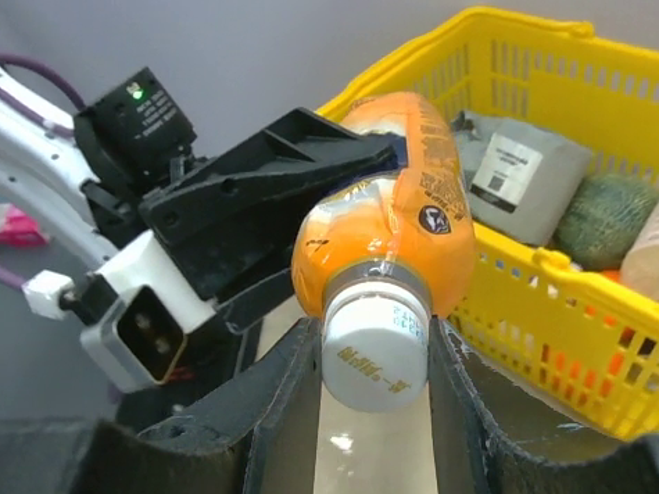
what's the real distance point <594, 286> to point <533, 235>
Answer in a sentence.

As the crow flies, point <594, 286> to point <533, 235> is 217 millimetres.

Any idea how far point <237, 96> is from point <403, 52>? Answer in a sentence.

The direct distance between point <237, 96> and point <403, 52> works out to 253 millimetres.

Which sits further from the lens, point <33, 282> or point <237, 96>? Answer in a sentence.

Measured from the camera, the farther of point <237, 96> and point <33, 282> is point <237, 96>.

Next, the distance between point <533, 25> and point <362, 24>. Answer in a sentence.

The straight-line distance between point <533, 25> and point <362, 24> is 201 millimetres.

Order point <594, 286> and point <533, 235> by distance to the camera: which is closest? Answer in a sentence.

In this photo, of point <594, 286> and point <533, 235>, the one closer to the camera is point <594, 286>.

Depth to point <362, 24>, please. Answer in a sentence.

Point <362, 24> appears at a camera distance of 668 millimetres.

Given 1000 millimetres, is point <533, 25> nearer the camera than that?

Yes

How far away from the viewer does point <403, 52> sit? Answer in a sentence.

Looking through the camera, point <403, 52> is about 611 millimetres away.

